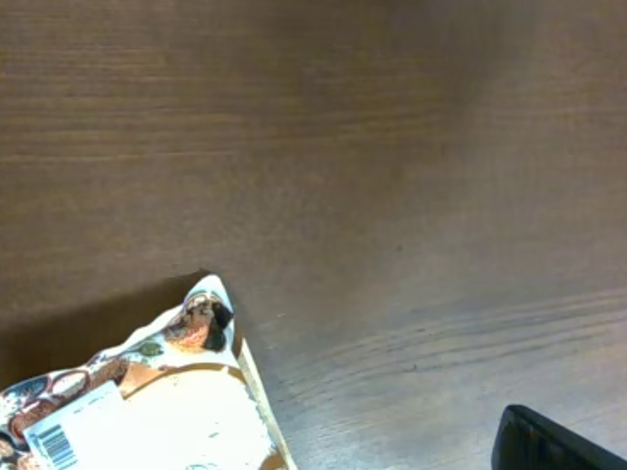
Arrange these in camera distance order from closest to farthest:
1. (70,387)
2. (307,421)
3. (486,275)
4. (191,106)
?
(70,387) < (191,106) < (307,421) < (486,275)

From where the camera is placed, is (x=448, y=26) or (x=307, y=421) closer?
(x=307, y=421)

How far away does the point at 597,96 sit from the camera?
18.90 inches

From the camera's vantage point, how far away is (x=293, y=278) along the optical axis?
13.76 inches

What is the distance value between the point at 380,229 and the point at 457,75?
125 mm

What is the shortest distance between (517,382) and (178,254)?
28.3 cm

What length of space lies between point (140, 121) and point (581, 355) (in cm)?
39.0

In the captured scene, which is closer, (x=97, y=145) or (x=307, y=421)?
(x=97, y=145)

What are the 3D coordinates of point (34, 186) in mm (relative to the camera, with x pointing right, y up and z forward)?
(-147, 26, 273)

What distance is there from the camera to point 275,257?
0.343 metres

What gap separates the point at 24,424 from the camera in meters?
0.246

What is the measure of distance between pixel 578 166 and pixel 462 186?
11.7 cm

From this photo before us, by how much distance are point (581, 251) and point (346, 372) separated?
229 millimetres

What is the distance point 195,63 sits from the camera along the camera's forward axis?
0.316 m

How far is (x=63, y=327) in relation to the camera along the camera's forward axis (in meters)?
0.281

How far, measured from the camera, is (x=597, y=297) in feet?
1.589

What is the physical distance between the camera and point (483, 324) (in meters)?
0.426

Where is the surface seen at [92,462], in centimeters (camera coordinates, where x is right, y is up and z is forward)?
(-11.2, -11.6, 26.5)

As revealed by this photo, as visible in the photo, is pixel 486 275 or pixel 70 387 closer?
pixel 70 387

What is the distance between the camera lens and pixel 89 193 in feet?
0.942

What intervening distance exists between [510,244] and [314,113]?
0.186 meters

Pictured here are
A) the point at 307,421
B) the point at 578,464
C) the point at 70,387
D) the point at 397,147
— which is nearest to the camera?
the point at 578,464

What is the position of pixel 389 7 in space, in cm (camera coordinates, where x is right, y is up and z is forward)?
(4.9, 15.1, 38.2)
